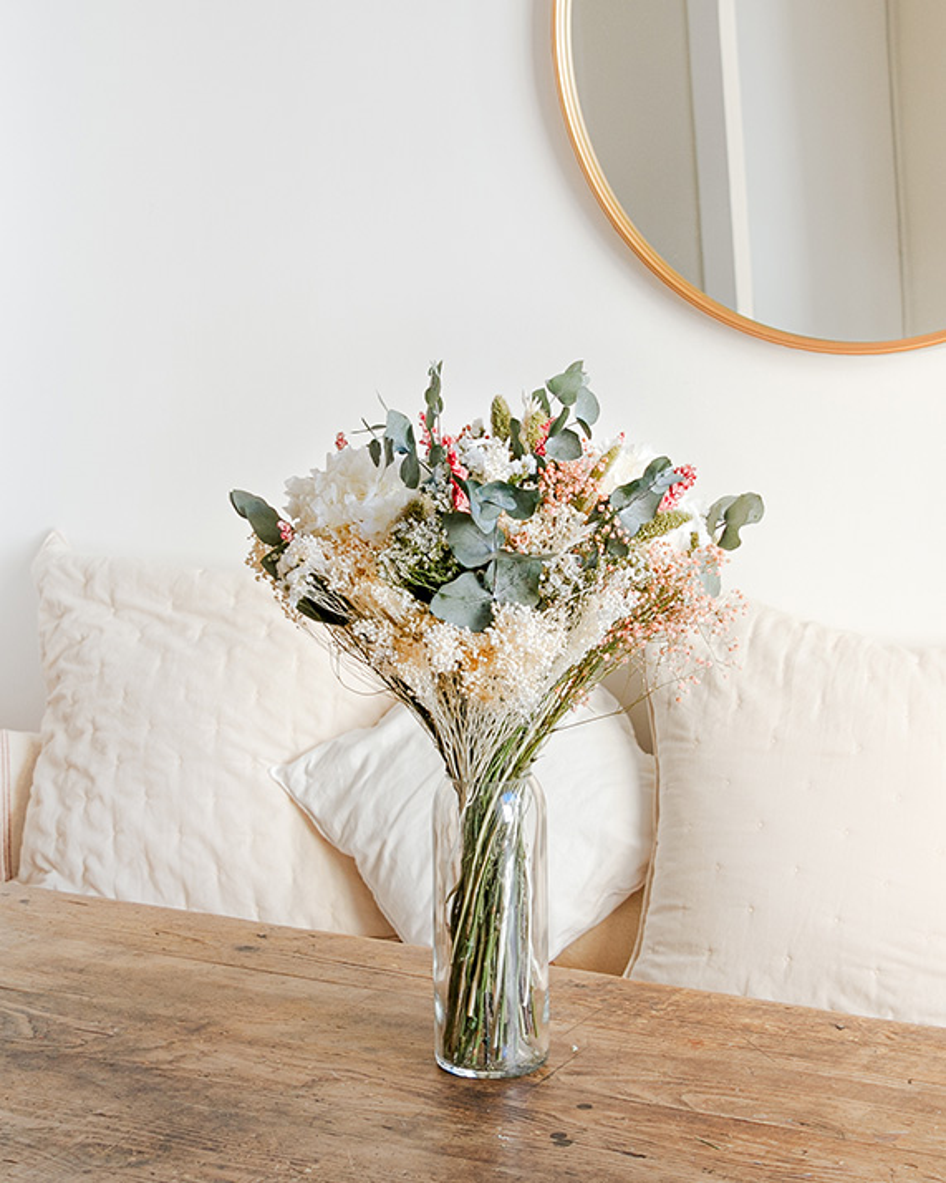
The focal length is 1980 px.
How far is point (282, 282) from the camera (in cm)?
236.0
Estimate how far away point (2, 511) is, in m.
2.604
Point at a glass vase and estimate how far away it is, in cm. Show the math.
Pixel: (491, 928)
Opposite edges: (491, 782), (491, 1077)
Apparent span = 1077 - 782 = 295 px
Real span ≈ 19.7 cm
Distance from the camera = focal length · real span / apparent span = 1980 · 19.7 / 295 = 132.2 cm
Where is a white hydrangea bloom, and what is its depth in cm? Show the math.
Pixel: (348, 496)
Opposite edges: (287, 499), (413, 492)
Apparent span = √((413 - 287)² + (499 - 492)²) = 126 px
Real span ≈ 8.1 cm
Distance from the camera = focal length · real span / apparent span = 1980 · 8.1 / 126 = 127.3 cm
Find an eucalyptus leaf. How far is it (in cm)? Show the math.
Pixel: (643, 494)
Opposite edges: (622, 524), (670, 463)
Apparent span = √((670 - 622)² + (524 - 463)²) = 78 px
Real span ≈ 4.9 cm
Distance from the camera = focal length · real span / apparent span = 1980 · 4.9 / 78 = 124.4 cm
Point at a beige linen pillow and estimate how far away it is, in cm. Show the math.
Pixel: (183, 744)
Opposite edges: (57, 535), (285, 923)
Apparent span = √((285 - 57)² + (923 - 535)²) = 450 px
Real span ≈ 49.4 cm
Distance from the camera = focal length · real span / apparent span = 1980 · 49.4 / 450 = 217.4 cm
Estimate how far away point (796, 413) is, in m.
2.051
